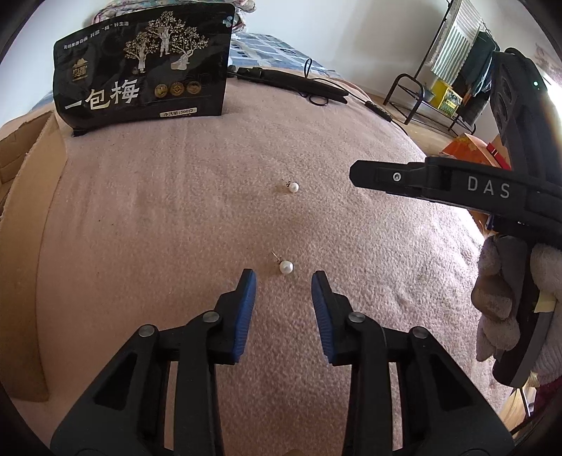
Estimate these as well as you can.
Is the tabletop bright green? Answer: No, the tabletop is a brownish-pink color.
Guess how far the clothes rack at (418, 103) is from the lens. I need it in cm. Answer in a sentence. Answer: The distance from the camera to the clothes rack at (418, 103) is 125.6cm.
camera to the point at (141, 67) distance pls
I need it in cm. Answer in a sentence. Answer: The point at (141, 67) sits 15.5cm from the camera.
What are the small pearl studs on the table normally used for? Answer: Wearing as earrings
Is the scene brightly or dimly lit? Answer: The scene is brightly lit.
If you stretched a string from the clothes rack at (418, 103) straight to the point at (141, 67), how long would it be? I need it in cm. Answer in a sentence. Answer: A straight line from the clothes rack at (418, 103) to the point at (141, 67) would be 180.3cm long.
